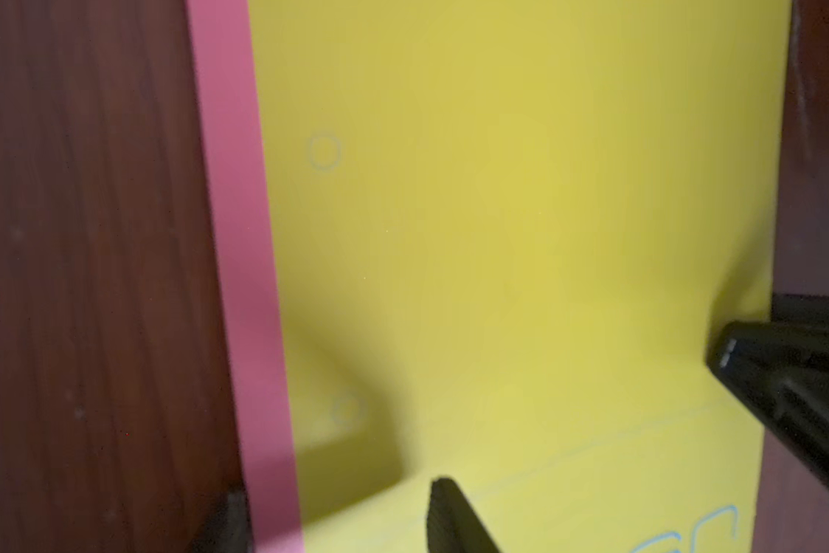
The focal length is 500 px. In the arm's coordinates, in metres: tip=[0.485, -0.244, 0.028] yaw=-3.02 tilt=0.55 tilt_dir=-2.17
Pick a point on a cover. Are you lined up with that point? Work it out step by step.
Cover: pixel (532, 144)
Going straight down, the gripper lands at: (336, 468)
Offset right in the image ≈ 0.045 m
Offset up in the image ≈ 0.062 m
Image right, in the arm's axes = (cos(yaw), sin(yaw)) = (cos(-3.02), sin(-3.02)) = (-0.993, -0.121)
Image up, in the arm's axes = (-sin(yaw), cos(yaw)) = (0.121, -0.993)
Move = offset right × image right + offset up × image up = 0.045 × (-0.993, -0.121) + 0.062 × (0.121, -0.993) = (-0.037, -0.067) m
Goal = tip + move = (0.485, -0.244) + (-0.037, -0.067) = (0.448, -0.311) m
Length of the move = √((-0.037)² + (-0.067)²) = 0.077 m
Lined up (within 0.02 m)? 0.077 ≥ 0.02, so no
